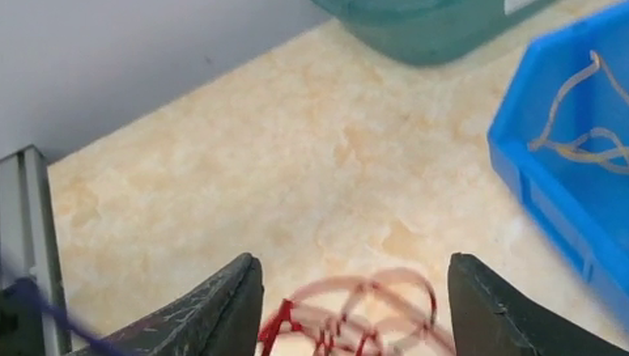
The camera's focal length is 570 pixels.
**State how much farther from the camera point (156, 7) is than point (285, 138).
1: 1.9 inches 2: 3.8 inches 3: 1.0 inches**
2

**For this image, determine the depth of point (221, 156).
1: 14.8 inches 2: 10.4 inches 3: 30.0 inches 4: 21.1 inches**
4

**Check whether point (242, 351) lies at a greater depth than point (141, 117).
1: Yes 2: No**
2

**how far away is point (272, 232) from the camera in this shot
1: 5.2 inches 2: 2.8 inches 3: 9.5 inches 4: 17.6 inches**
4

**What is the distance between the camera and point (222, 220)?
1: 80.7 inches 2: 38.8 inches 3: 18.7 inches**
3

**What's the distance between point (285, 138) and point (242, 351)?
1: 8.0 inches 2: 16.0 inches**
2

